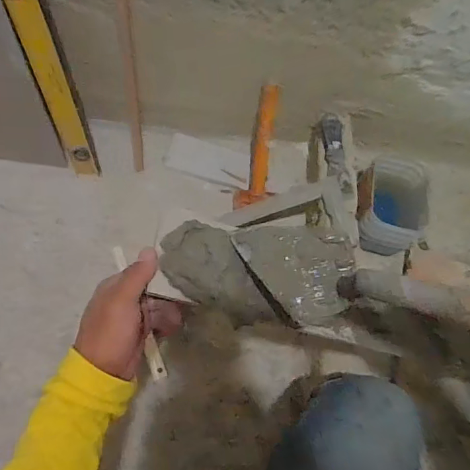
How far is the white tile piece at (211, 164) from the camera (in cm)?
99.2
